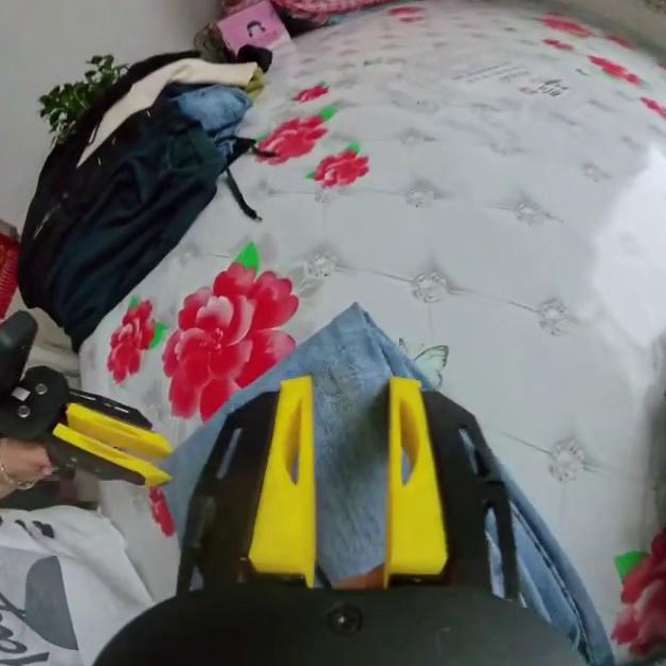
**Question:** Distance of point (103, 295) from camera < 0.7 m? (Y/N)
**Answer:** Y.

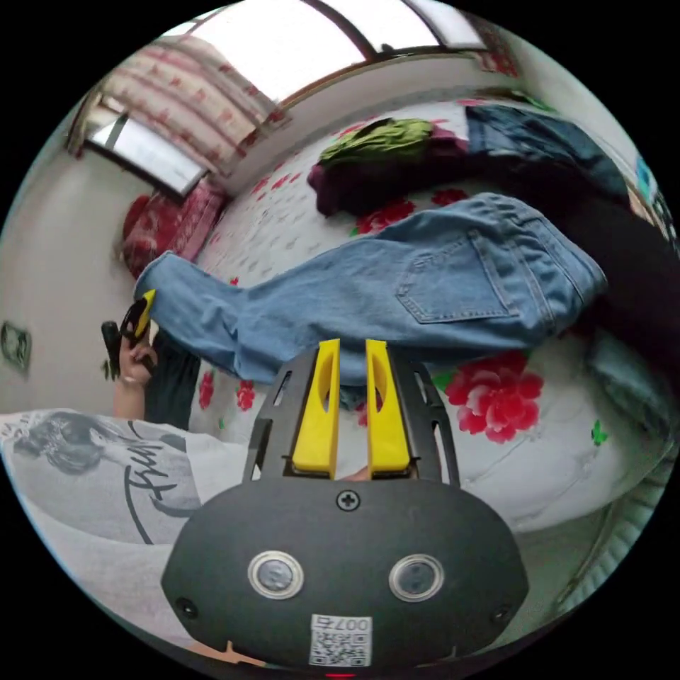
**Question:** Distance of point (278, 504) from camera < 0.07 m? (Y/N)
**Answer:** Y.

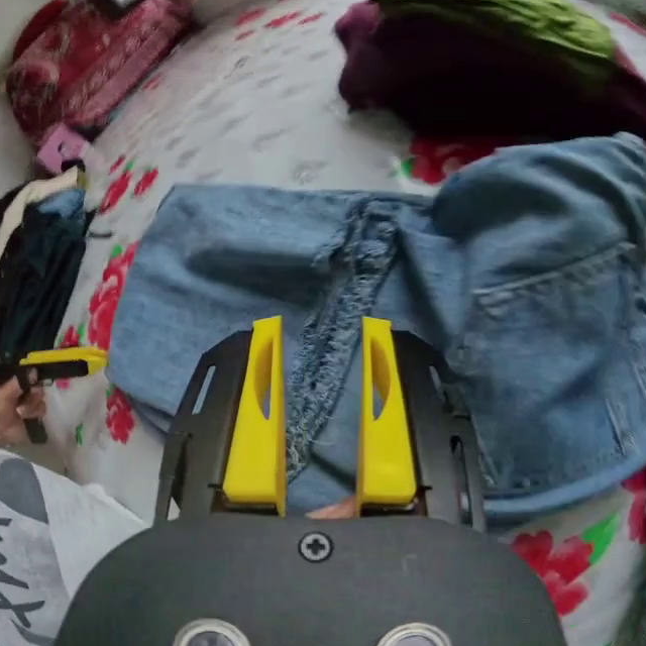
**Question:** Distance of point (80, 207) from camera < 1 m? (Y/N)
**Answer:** Y.

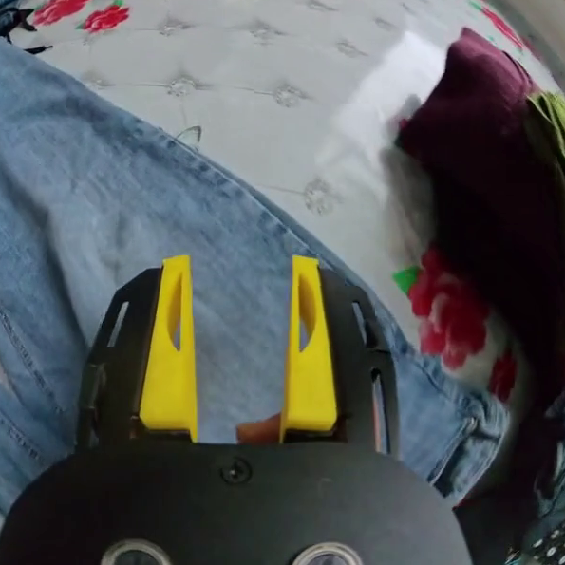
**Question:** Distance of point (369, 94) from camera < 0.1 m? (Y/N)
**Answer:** N.

